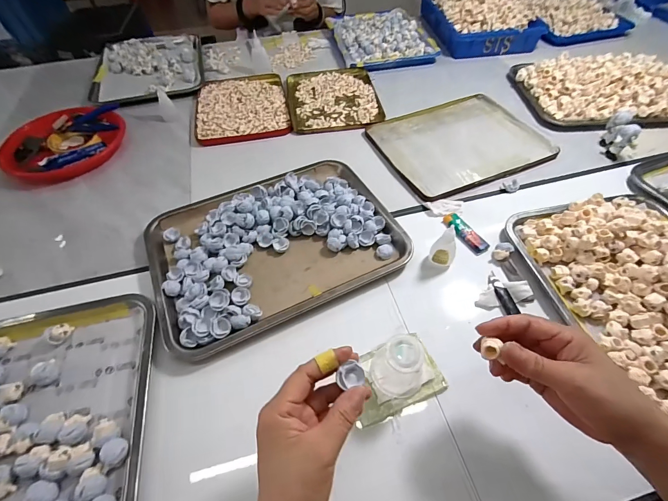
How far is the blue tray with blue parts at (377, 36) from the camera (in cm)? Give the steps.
Endpoints: (338, 49), (430, 36)
Real size ≈ 26.6 cm
Size in the image = √((430 − 338)² + (49 − 36)²) = 93 px
Focal length ≈ 320 px
Distance from the camera = focal length × real size / size in the image = 320 × 26.6 / 93 = 91.5 cm
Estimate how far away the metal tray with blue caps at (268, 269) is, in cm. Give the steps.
Endpoints: (162, 342), (406, 231)
Real size ≈ 41.3 cm
Size in the image = √((406 − 162)² + (342 − 231)²) = 268 px
Distance from the camera = focal length × real size / size in the image = 320 × 41.3 / 268 = 49.3 cm
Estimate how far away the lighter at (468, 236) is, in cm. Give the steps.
Endpoints: (446, 215), (484, 252)
Real size ≈ 8.5 cm
Size in the image = √((484 − 446)² + (252 − 215)²) = 53 px
Distance from the camera = focal length × real size / size in the image = 320 × 8.5 / 53 = 51.3 cm
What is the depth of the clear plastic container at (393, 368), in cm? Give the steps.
Endpoints: (398, 335), (398, 398)
Real size ≈ 6.8 cm
Size in the image = 398 − 335 = 63 px
Distance from the camera = focal length × real size / size in the image = 320 × 6.8 / 63 = 34.5 cm
